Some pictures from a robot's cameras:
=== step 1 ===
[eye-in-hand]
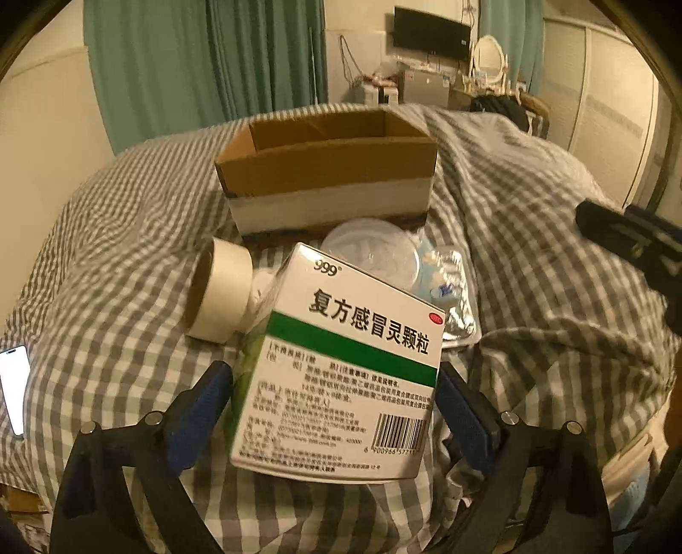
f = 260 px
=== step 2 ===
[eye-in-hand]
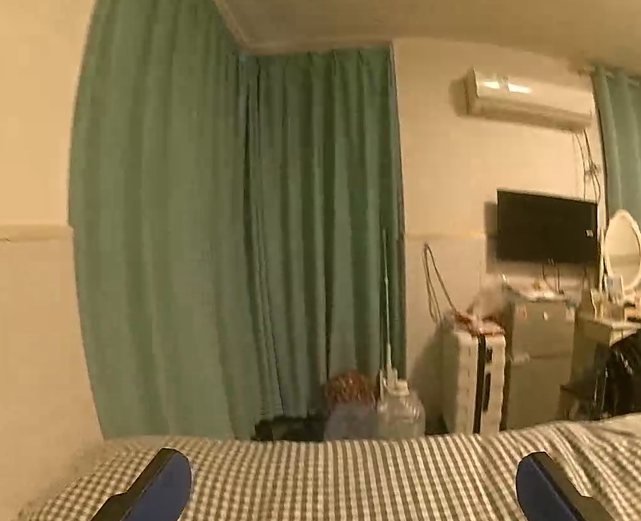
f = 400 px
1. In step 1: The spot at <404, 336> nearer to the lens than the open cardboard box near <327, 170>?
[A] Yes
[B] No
[A] Yes
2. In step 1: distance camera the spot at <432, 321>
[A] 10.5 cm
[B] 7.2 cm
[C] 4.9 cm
[A] 10.5 cm
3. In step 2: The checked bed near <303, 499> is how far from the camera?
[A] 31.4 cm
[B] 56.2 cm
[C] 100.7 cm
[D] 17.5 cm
[B] 56.2 cm
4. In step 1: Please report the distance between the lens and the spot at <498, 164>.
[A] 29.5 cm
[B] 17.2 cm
[A] 29.5 cm
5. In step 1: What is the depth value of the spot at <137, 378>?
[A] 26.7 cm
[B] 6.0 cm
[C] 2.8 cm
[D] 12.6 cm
[D] 12.6 cm
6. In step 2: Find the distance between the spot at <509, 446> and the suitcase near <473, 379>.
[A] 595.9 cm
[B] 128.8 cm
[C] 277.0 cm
[B] 128.8 cm
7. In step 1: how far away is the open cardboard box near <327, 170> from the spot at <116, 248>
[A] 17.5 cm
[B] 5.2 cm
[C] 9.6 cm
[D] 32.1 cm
[D] 32.1 cm
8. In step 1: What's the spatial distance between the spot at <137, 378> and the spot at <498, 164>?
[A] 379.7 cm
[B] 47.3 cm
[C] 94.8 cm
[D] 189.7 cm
[B] 47.3 cm
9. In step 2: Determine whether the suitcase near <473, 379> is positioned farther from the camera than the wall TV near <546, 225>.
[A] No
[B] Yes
[A] No
